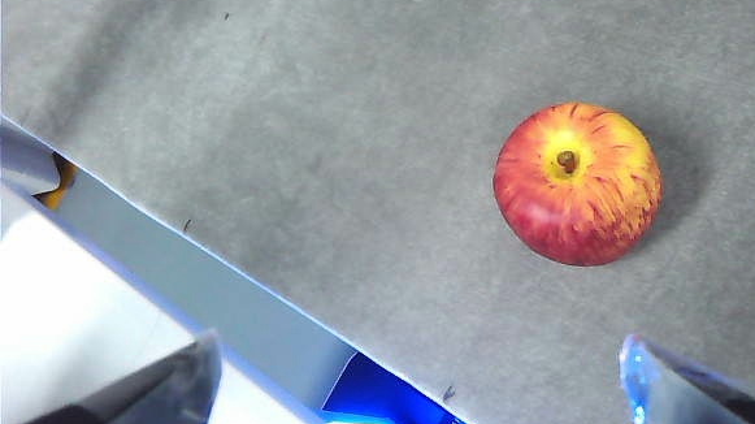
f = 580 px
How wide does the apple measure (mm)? 72 millimetres
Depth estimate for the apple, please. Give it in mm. 245 millimetres
